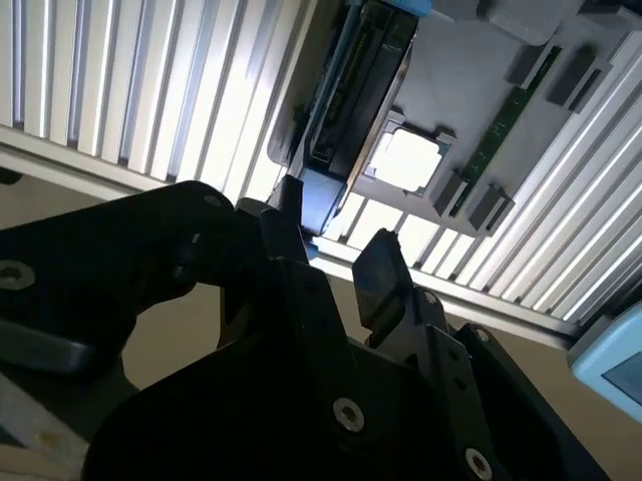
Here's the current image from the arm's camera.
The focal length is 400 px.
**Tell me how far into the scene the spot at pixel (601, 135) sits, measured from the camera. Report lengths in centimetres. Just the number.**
31.3

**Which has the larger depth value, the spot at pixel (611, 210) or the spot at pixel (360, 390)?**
spot at pixel (611, 210)

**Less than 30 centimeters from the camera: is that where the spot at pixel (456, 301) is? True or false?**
False.

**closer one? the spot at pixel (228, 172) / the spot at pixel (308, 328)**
spot at pixel (308, 328)

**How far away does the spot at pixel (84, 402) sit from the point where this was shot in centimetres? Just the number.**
6.2

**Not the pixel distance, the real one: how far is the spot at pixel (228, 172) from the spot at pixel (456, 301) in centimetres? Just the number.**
26.0

